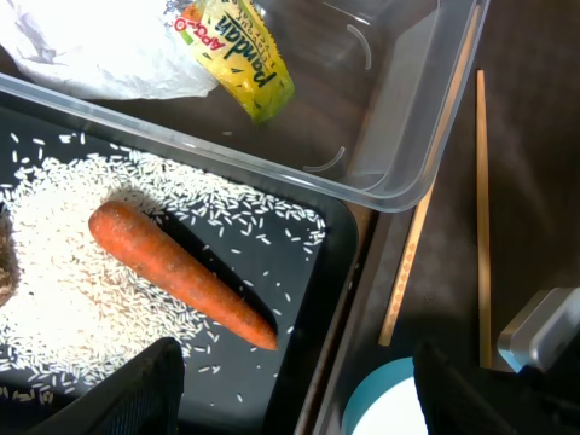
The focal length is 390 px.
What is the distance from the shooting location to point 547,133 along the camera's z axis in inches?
11.08

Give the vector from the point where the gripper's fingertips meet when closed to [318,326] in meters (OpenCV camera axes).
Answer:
(0.018, 0.040, 0.169)

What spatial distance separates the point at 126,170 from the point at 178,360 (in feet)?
0.573

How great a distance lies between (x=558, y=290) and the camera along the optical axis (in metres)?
0.167

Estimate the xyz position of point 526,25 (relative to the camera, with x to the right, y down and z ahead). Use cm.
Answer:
(16.9, -13.7, 27.4)

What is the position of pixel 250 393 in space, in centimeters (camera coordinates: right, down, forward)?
(-2.6, 11.7, 26.0)

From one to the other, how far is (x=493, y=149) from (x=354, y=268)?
13.2cm

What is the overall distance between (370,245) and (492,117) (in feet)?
0.418

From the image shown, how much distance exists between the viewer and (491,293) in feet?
0.925

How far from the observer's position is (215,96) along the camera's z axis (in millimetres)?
246

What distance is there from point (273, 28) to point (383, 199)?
0.150 meters

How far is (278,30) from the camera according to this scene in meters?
0.251

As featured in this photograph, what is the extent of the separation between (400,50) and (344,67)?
0.122ft

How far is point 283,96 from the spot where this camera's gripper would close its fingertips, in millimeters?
150

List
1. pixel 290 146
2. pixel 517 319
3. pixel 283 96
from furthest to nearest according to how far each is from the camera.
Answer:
pixel 290 146, pixel 283 96, pixel 517 319

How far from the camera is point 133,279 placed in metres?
0.244

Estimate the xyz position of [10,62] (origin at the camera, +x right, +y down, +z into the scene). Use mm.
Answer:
(-156, -87, 221)

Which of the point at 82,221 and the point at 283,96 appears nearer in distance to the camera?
the point at 283,96

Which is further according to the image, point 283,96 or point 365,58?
point 365,58

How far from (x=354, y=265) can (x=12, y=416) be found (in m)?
0.231

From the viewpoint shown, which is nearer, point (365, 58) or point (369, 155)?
point (369, 155)

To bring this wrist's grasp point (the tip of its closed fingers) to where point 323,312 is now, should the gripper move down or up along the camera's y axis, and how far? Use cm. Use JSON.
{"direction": "down", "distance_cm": 3.0}

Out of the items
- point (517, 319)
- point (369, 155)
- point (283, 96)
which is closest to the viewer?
point (517, 319)

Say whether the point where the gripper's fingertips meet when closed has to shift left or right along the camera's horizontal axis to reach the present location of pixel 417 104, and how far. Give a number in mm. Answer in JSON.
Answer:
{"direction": "right", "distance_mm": 60}

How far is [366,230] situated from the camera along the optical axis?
0.266 m

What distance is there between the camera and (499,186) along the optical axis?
0.912 feet

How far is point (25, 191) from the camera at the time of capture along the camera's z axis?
232 mm
